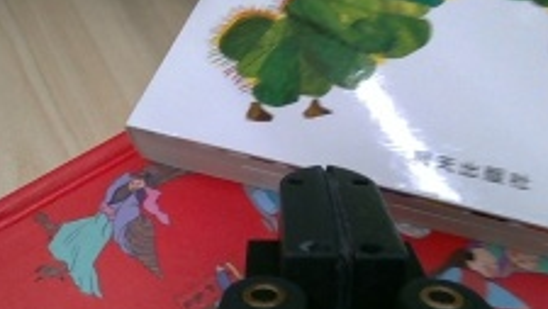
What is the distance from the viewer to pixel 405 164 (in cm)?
12.0

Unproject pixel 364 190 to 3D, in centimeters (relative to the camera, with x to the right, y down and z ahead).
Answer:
(1.5, 0.6, 8.6)

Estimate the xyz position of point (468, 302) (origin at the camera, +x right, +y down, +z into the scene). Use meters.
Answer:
(0.024, 0.018, 0.064)

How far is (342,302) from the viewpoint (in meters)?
0.070

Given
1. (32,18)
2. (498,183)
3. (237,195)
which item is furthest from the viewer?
(32,18)

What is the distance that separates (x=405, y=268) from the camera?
69mm

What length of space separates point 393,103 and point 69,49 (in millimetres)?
118

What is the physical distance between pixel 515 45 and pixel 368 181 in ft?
0.244

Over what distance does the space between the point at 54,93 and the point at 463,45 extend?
128 millimetres

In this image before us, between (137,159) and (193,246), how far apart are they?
32mm

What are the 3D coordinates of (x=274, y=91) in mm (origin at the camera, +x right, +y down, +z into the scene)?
(0, -16, 134)

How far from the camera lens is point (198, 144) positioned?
129mm

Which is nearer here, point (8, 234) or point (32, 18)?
point (8, 234)

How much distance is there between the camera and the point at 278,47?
0.143 metres

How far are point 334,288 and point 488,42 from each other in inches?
3.78

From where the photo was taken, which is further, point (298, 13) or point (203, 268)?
point (298, 13)

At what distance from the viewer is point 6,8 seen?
0.664 feet

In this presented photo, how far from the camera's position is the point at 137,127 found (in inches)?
5.19

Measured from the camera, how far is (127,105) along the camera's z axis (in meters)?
0.169

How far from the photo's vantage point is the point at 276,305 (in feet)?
0.206

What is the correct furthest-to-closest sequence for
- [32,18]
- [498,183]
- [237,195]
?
[32,18] → [237,195] → [498,183]

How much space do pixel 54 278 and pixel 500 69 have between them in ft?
0.399
